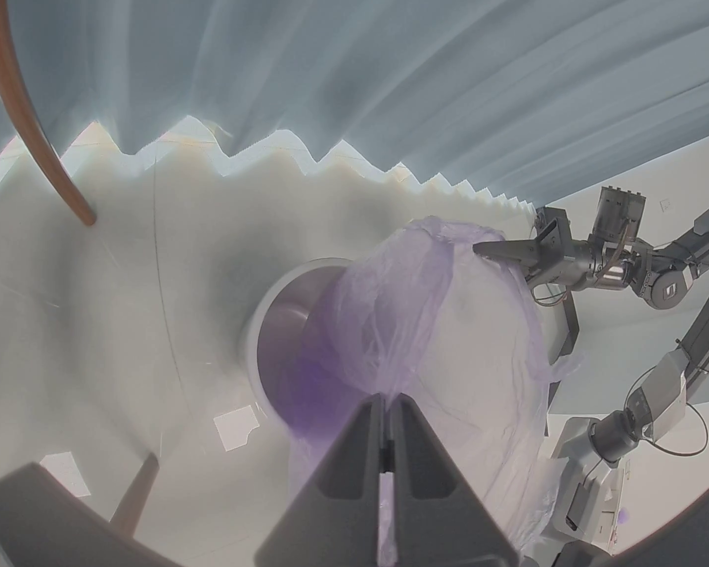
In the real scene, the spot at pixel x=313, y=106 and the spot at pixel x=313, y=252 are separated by 316mm, point to point.
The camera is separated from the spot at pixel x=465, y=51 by 345mm.
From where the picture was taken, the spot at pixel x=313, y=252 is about 574mm away.
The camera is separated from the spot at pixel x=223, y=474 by 350mm.
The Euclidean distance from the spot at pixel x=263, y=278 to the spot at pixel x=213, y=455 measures 330mm.
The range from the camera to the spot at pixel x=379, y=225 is 706mm.
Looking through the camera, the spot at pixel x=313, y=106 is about 452mm away.
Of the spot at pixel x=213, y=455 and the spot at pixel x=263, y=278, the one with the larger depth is the spot at pixel x=263, y=278.
